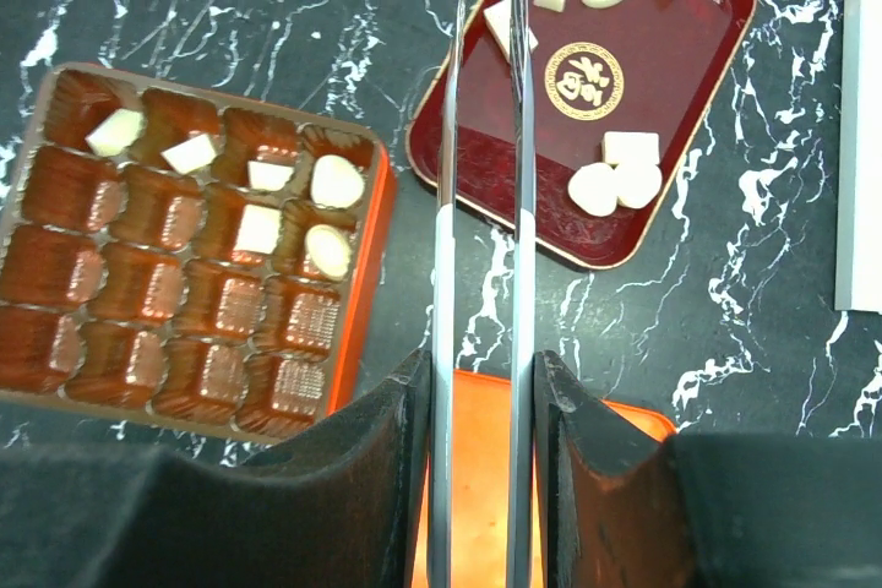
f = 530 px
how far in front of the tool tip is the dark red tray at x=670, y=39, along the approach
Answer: Ignoring sideways offset, the dark red tray at x=670, y=39 is ahead of the fingertips along the approach axis by 299 millimetres.
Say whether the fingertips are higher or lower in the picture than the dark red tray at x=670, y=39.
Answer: The fingertips are lower in the picture.
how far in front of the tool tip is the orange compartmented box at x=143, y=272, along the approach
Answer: Ignoring sideways offset, the orange compartmented box at x=143, y=272 is ahead of the fingertips along the approach axis by 133 millimetres.
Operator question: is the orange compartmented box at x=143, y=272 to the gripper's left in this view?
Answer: Yes
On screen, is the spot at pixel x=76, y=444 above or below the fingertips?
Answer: In the photo, the spot at pixel x=76, y=444 is below the fingertips.
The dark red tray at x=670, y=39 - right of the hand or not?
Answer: Yes
